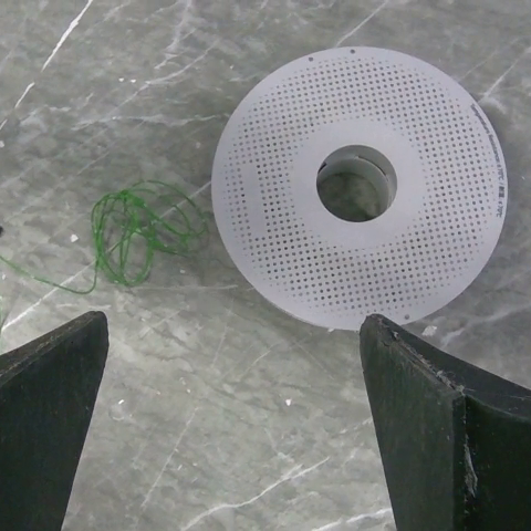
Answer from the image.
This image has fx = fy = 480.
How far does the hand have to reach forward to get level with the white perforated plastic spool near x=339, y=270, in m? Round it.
0.12 m
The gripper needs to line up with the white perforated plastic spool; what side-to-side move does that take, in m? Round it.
0.06 m right
